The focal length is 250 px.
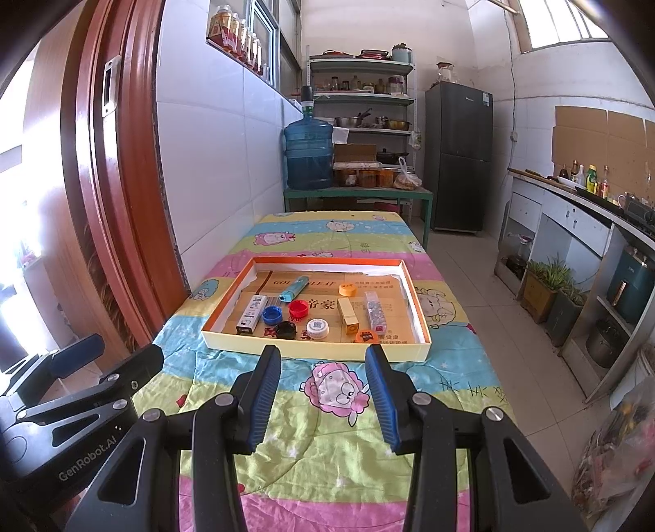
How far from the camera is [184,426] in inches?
2.57

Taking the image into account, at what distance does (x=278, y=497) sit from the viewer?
15.9cm

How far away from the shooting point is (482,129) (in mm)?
1599

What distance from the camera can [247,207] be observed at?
0.761m

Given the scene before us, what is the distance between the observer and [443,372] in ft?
0.901

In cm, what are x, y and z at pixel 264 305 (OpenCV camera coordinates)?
(-9.5, 3.1, 38.8)

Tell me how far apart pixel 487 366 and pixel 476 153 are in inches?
89.97

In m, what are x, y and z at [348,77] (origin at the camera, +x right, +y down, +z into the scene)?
(0.243, -2.100, 1.869)

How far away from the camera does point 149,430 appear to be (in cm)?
5.5

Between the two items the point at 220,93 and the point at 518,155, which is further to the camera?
the point at 518,155

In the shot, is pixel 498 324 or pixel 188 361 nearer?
pixel 188 361

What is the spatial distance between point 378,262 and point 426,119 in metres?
2.259

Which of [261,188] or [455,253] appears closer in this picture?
[261,188]

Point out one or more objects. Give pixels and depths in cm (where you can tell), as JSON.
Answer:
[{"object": "clear tube", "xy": [376, 310]}, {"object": "white patterned box", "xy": [252, 313], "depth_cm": 36.2}, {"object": "kitchen counter", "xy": [581, 213]}, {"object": "shallow cardboard tray", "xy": [315, 348], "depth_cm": 29.0}]

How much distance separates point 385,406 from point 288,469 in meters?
0.172

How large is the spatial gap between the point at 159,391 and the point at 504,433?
0.337 meters

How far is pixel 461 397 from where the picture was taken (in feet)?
0.778

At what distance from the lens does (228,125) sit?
1.788ft
